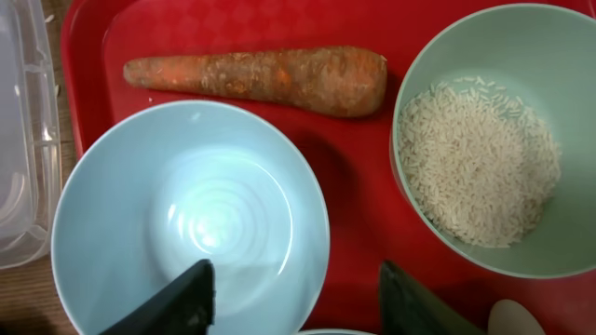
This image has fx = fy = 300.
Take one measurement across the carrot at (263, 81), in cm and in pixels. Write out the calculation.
True span ≈ 14.3 cm
Endpoints: (128, 81), (386, 81)
Span in pixels = 386 − 128 = 258 px
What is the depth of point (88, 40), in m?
0.179
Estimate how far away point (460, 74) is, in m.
0.165
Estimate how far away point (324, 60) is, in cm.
14.7
